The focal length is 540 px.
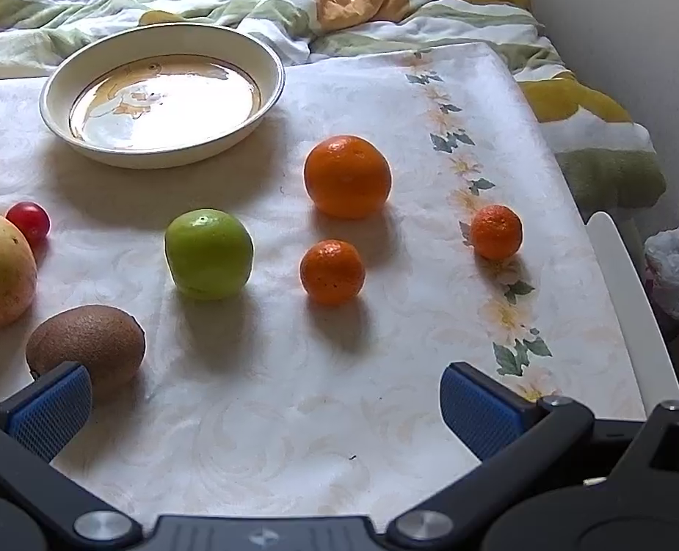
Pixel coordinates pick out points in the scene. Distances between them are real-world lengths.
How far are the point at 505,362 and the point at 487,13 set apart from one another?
0.908 m

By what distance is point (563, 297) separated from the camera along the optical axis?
0.338 metres

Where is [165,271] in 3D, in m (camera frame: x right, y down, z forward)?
(-0.106, -0.002, 0.324)

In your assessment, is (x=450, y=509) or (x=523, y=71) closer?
(x=450, y=509)

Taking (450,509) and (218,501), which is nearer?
(450,509)

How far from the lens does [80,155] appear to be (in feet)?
1.249

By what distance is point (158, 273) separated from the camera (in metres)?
0.322

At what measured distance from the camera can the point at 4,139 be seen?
15.16 inches

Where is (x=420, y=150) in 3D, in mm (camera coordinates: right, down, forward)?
(65, -97, 422)

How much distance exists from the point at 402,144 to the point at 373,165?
9.2cm

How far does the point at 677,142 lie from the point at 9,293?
3.219ft

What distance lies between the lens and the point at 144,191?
1.195ft

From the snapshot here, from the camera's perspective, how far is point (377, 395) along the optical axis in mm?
290

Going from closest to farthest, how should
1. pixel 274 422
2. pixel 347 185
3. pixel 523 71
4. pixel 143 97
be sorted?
pixel 274 422 → pixel 347 185 → pixel 143 97 → pixel 523 71

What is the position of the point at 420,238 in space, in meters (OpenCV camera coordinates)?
(0.054, -0.025, 0.364)

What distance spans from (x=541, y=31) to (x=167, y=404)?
1014mm

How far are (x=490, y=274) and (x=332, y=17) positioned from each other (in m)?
0.719

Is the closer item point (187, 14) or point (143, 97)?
point (143, 97)

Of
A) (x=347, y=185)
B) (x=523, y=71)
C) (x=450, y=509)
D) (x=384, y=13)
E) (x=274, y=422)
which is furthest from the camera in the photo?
(x=384, y=13)

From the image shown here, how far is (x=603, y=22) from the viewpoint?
0.976m

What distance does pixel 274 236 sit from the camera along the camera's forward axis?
351 mm

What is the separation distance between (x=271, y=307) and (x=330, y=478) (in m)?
0.108

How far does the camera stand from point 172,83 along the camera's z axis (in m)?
0.441
